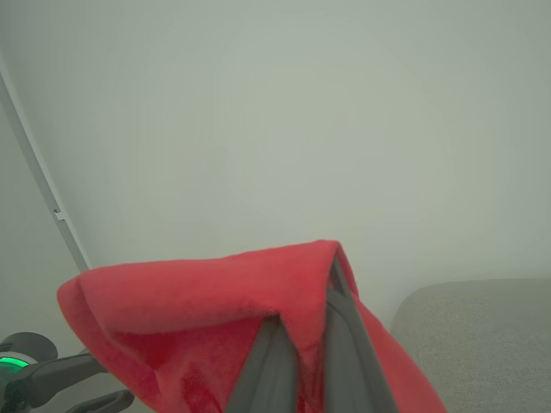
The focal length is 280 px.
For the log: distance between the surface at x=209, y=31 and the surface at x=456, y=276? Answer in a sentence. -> The distance is about 771 mm.
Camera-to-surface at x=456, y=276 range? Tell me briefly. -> Depth: 606 mm.
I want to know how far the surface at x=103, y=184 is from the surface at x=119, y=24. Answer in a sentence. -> It comes to 426 mm.
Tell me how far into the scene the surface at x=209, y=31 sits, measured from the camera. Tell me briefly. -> Maybe 630 mm.
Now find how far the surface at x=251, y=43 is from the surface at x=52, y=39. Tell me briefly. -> Approximately 541 mm.
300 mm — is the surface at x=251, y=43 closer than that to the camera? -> Nope.
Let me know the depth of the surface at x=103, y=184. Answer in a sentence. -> I'd estimate 887 mm.
